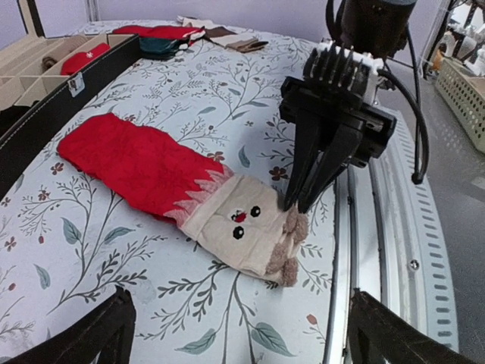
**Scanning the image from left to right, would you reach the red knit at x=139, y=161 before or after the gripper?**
before

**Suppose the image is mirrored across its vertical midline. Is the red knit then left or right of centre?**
right

